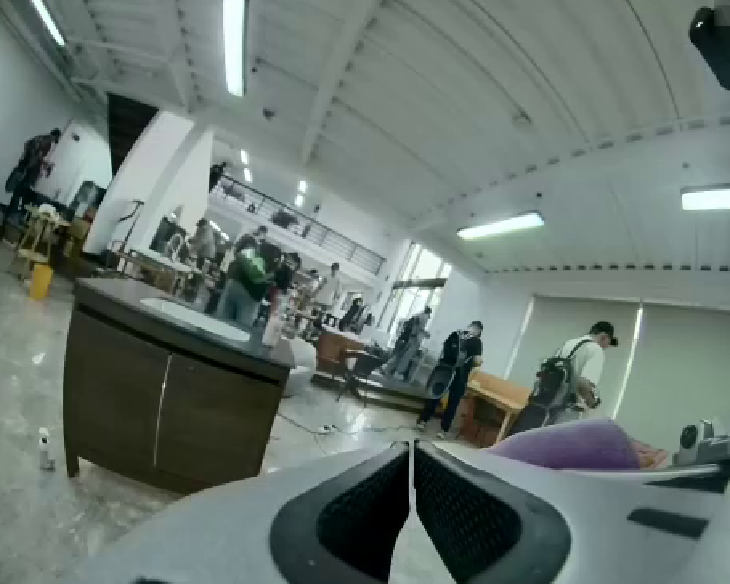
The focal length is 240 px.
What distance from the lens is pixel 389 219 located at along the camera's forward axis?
388.1 centimetres

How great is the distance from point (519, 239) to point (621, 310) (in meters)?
1.760

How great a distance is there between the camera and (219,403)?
2.372 feet

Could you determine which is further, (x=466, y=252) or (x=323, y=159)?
(x=466, y=252)

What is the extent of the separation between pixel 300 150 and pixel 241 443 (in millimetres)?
3705

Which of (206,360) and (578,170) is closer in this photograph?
(206,360)

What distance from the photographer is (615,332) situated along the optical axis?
2.139 meters

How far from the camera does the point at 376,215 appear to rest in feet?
12.553

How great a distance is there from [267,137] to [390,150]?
1.848m

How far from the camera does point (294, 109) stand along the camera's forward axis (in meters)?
2.590

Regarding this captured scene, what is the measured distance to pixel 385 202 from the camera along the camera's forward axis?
3829mm

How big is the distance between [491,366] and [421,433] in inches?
76.59

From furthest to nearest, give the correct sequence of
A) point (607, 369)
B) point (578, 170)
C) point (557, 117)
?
point (607, 369) > point (578, 170) > point (557, 117)

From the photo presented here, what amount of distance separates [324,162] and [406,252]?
349.9 cm

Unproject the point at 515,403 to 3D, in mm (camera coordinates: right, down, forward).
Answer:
(1971, 1462, 2604)

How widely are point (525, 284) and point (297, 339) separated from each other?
147.81 inches

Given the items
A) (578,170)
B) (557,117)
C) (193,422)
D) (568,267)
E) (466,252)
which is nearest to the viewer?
(193,422)

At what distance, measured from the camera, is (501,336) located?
3767 mm

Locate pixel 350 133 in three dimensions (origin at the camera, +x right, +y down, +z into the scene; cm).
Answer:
(-21.5, -185.6, 267.2)

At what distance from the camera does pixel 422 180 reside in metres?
2.942

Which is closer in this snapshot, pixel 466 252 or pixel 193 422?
pixel 193 422

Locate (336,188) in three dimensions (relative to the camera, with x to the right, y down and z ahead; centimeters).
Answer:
(-45.5, -155.6, 360.7)

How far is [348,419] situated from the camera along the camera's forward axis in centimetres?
238.8
